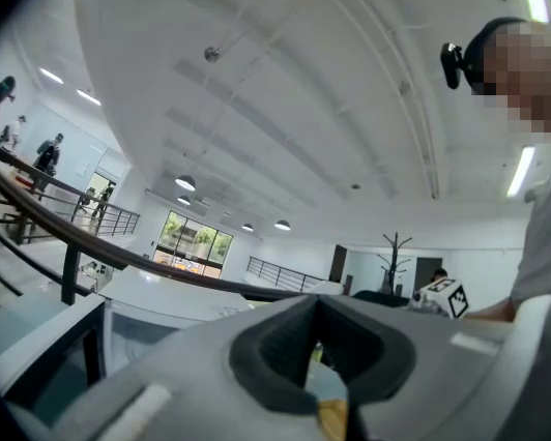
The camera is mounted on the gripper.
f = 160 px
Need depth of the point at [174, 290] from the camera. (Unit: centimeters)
About 47cm.
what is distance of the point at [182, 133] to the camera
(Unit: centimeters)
About 403cm.
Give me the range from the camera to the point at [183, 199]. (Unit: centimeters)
About 605cm.
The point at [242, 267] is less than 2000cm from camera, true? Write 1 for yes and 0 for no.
1
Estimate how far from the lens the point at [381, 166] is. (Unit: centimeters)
About 313cm.
